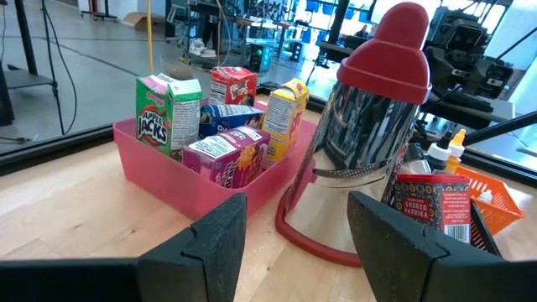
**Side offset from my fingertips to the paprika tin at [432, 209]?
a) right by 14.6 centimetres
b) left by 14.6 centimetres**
a) right by 14.6 centimetres

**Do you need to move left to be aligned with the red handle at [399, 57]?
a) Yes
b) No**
b) No

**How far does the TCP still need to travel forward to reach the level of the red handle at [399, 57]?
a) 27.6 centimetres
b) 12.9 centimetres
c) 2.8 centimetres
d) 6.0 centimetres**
b) 12.9 centimetres

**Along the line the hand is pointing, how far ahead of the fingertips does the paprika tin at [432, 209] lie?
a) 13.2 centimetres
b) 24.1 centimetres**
a) 13.2 centimetres

